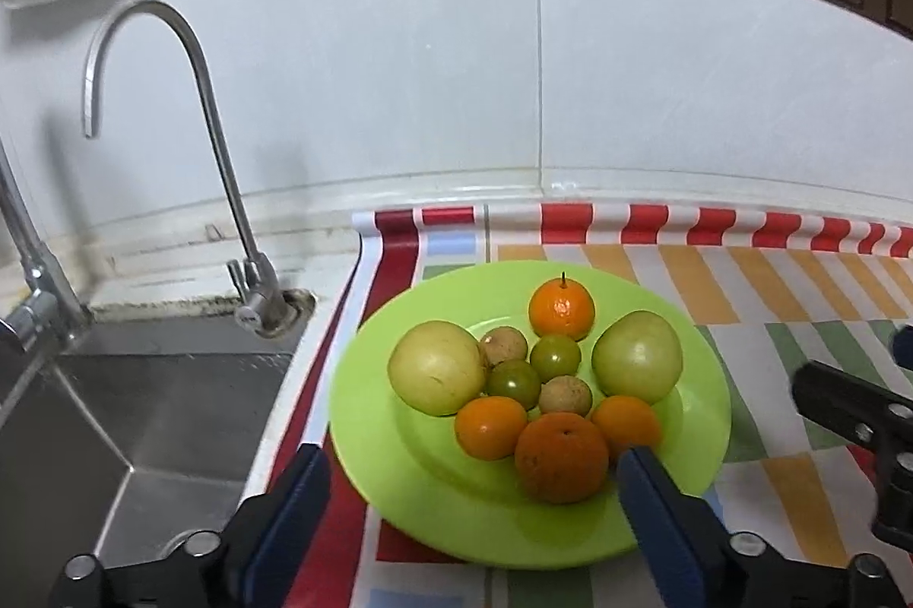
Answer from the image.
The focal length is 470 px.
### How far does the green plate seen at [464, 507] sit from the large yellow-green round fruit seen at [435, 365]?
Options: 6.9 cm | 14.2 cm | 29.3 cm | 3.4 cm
6.9 cm

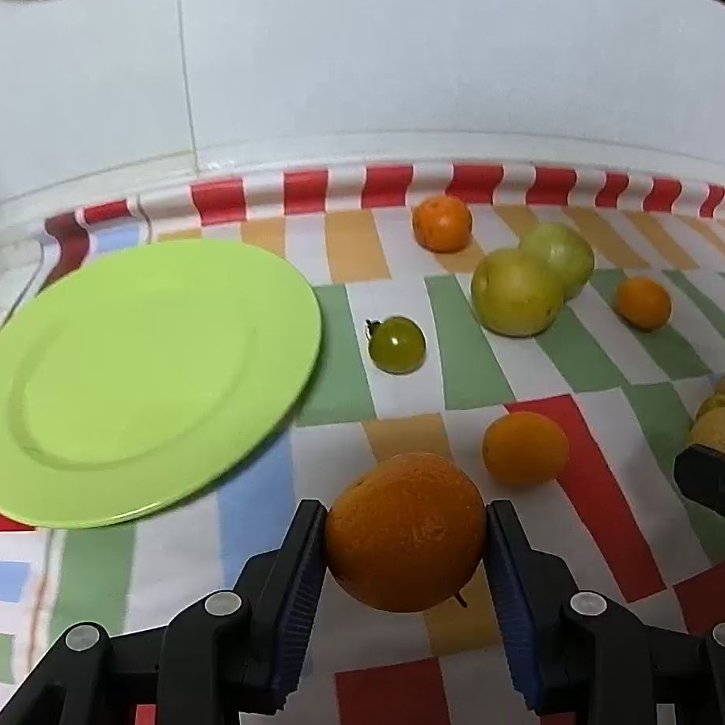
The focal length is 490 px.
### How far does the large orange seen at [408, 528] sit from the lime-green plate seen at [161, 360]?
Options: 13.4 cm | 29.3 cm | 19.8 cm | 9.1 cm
19.8 cm

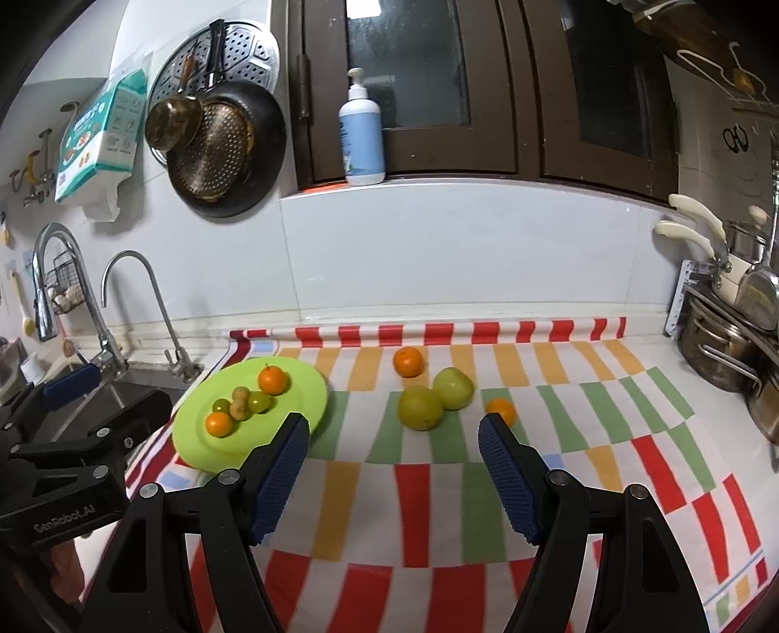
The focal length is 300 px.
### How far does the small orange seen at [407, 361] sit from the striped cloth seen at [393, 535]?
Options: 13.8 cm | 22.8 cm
22.8 cm

